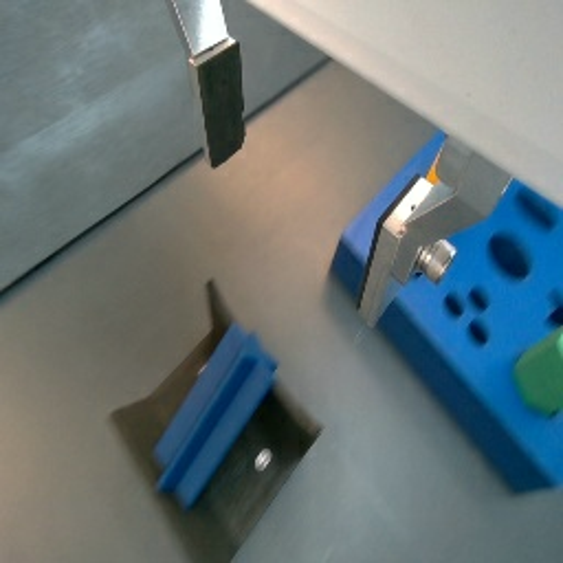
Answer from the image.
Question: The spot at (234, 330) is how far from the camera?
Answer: about 24.3 cm

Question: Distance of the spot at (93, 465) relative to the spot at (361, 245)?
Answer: about 27.4 cm

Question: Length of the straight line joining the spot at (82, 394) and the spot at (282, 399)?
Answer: about 18.0 cm

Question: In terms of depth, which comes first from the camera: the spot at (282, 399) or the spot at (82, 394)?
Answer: the spot at (282, 399)

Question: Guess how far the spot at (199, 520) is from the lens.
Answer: about 25.3 cm

